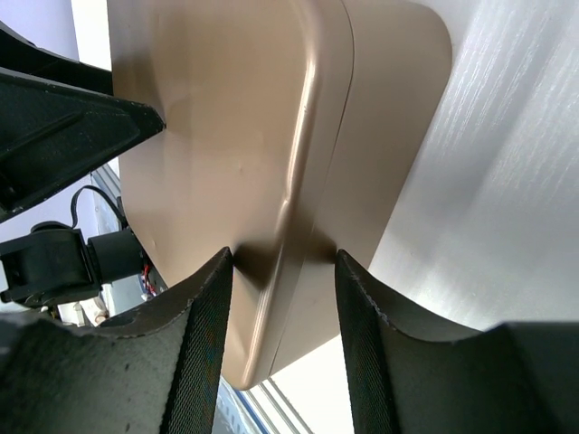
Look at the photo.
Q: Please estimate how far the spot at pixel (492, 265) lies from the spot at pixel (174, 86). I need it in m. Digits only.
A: 0.146
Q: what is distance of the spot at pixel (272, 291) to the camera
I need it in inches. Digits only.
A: 5.0
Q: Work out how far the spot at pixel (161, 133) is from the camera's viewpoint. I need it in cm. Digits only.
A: 17.6
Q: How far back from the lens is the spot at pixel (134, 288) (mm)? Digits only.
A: 591
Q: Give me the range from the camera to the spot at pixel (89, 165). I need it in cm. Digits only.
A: 16.6
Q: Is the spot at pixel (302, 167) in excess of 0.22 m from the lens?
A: nope
